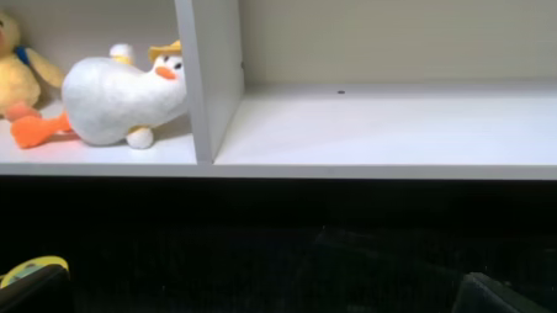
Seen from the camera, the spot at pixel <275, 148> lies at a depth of 336 mm.
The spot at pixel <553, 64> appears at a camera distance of 431 mm.
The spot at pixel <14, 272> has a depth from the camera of 345 mm.
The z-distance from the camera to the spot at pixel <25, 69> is 414 mm.
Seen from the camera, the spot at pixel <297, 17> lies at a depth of 428 mm.
